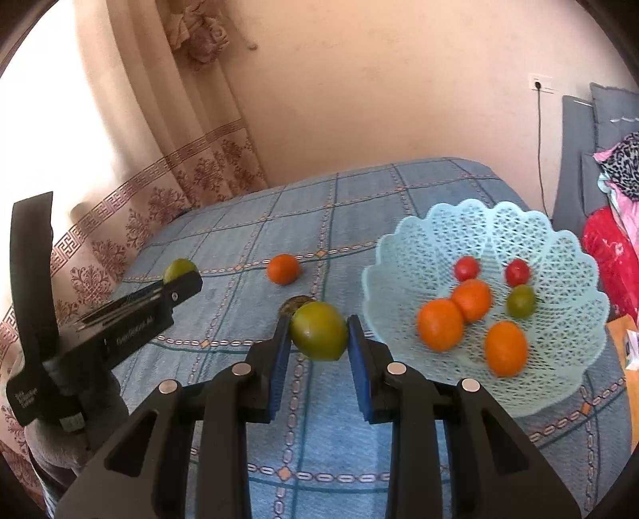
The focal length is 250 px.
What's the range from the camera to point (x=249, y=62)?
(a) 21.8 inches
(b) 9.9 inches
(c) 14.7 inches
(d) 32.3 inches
(d) 32.3 inches
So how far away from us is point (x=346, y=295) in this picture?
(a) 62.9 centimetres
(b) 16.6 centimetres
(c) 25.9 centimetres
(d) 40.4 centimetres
(c) 25.9 centimetres
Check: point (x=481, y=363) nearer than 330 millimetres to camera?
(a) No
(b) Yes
(b) Yes
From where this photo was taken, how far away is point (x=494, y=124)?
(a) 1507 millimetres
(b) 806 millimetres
(b) 806 millimetres
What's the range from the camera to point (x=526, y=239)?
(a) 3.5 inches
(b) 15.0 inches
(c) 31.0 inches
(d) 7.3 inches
(d) 7.3 inches
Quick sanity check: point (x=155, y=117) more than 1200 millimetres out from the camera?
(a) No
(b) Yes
(a) No
